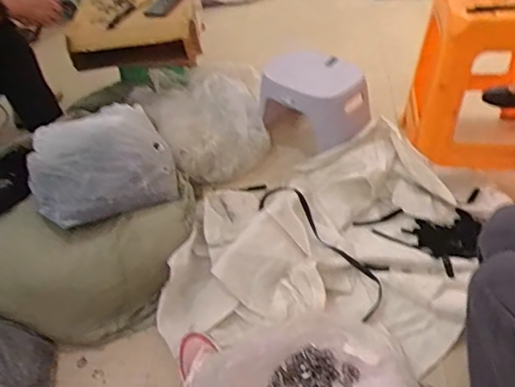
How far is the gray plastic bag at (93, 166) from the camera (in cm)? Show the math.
Edge pixels: (28, 184), (168, 147)
Actual size ≈ 34.2 cm
Apparent size = √((168 - 28)² + (184 - 147)²) = 145 px
Focal length ≈ 500 px
Depth = focal length × actual size / apparent size = 500 × 34.2 / 145 = 117.9 cm
